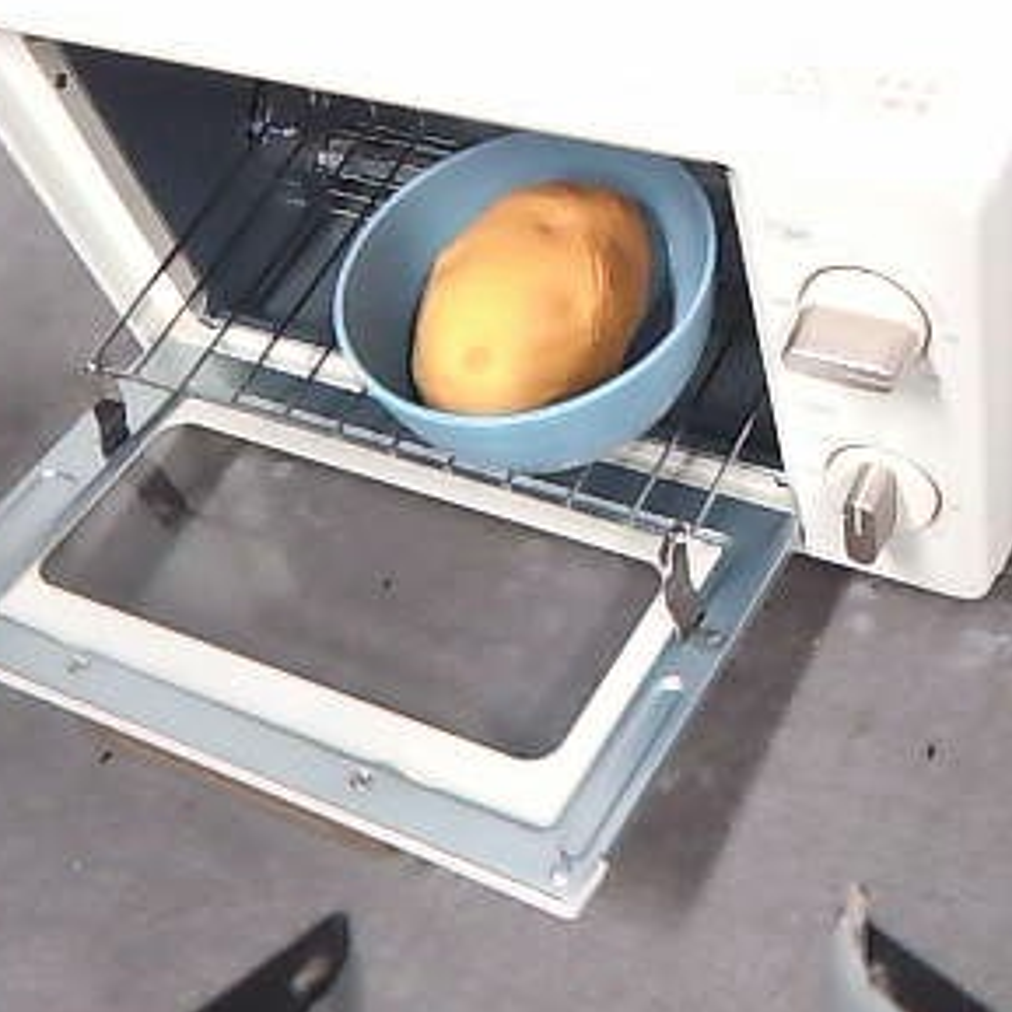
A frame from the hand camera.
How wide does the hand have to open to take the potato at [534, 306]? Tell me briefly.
The width of the potato at [534, 306] is 69 mm.
